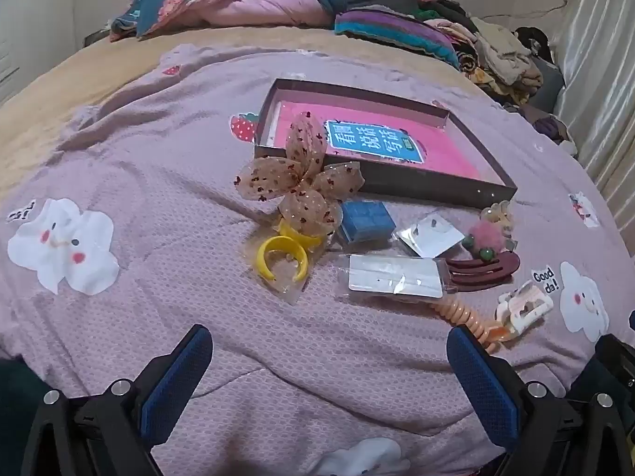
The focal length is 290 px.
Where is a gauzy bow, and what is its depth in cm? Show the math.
Position in the image: (310, 206)
Edge pixels: (278, 156), (340, 221)
Size in the image = √((340 − 278)² + (221 − 156)²) = 90 px
Actual size ≈ 6.9 cm
Depth = focal length × actual size / size in the image = 290 × 6.9 / 90 = 22.2 cm
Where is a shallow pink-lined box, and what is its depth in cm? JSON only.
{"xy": [411, 148], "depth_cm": 36.2}
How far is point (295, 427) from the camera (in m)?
0.152
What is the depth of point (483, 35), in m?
1.294
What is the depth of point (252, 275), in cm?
20.1
